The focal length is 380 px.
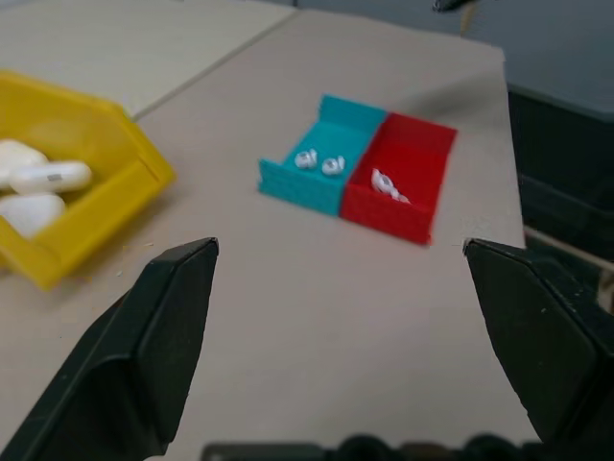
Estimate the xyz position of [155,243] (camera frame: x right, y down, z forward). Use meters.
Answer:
(-0.109, 0.008, 0.270)

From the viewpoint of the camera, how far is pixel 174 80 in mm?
460

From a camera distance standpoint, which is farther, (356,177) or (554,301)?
(356,177)

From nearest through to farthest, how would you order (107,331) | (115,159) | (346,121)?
(107,331), (115,159), (346,121)

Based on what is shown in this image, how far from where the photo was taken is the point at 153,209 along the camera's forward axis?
0.29 meters

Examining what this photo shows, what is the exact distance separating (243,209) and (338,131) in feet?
0.51

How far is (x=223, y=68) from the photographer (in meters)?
0.50

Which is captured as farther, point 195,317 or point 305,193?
point 305,193

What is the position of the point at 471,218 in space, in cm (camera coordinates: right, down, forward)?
(13.8, -1.2, 31.8)

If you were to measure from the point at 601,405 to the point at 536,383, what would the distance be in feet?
0.04

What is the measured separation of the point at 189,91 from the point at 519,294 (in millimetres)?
446

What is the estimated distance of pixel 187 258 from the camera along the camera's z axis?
81 millimetres

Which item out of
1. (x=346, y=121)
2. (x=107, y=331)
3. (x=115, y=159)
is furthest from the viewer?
(x=346, y=121)

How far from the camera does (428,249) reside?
287 millimetres

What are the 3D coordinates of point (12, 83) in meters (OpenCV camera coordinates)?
(-0.210, -0.106, 0.264)

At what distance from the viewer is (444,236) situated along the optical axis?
0.977 ft

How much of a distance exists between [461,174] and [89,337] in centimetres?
36.2

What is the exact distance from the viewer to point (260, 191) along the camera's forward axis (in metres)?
0.32

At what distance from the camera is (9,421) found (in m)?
0.18

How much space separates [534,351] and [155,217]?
271 millimetres

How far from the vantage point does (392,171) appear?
13.92 inches

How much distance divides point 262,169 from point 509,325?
0.25 m
